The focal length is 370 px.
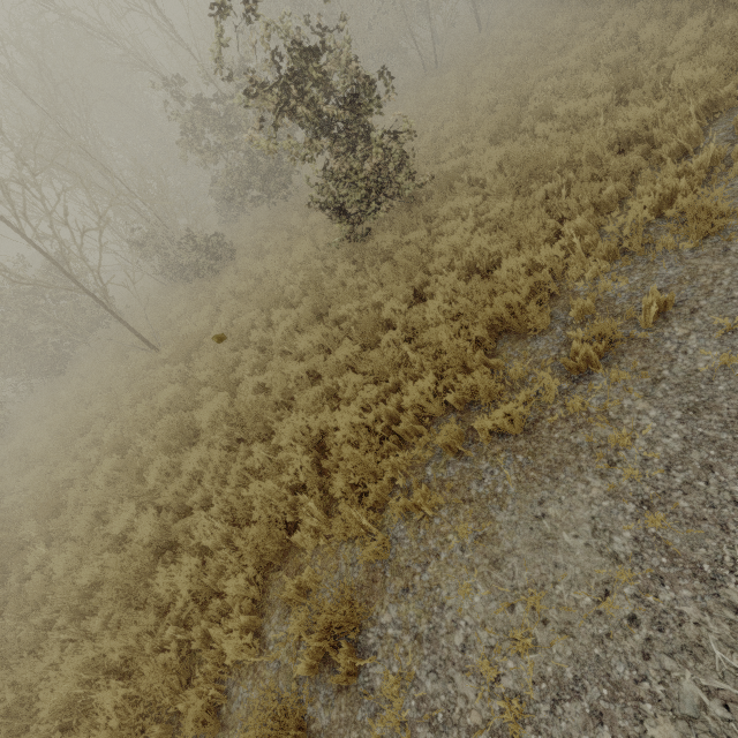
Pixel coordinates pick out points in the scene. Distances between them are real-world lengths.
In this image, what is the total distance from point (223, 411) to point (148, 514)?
2.28 metres

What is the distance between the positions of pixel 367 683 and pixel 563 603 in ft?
5.92

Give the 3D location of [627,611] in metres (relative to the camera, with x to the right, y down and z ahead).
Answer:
(1.87, 1.76, 2.67)

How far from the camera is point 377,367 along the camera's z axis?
5719mm

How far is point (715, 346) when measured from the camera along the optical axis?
3.55 m

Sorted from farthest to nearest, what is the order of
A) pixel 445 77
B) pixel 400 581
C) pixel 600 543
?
pixel 445 77
pixel 400 581
pixel 600 543

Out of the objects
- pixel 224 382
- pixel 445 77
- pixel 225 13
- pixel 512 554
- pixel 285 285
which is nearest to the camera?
pixel 512 554

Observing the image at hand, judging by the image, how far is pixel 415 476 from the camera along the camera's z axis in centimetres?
434

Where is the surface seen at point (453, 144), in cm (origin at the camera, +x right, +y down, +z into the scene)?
(241, -637, 1048)

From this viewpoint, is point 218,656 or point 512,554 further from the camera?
point 218,656

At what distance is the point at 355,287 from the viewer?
26.9 ft

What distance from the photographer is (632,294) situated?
443cm

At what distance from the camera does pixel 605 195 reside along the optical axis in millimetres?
5703

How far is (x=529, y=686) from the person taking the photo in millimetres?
2648

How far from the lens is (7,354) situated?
621 inches

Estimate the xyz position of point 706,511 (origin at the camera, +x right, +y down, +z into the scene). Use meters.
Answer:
(2.57, 1.08, 2.81)

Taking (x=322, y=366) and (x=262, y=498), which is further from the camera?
(x=322, y=366)

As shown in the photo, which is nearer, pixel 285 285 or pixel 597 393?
pixel 597 393

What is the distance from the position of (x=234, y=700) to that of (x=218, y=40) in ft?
29.5

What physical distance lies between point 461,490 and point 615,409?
172 centimetres

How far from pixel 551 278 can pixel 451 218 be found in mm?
3556

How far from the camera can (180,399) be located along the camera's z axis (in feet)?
28.1

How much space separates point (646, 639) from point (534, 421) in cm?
196
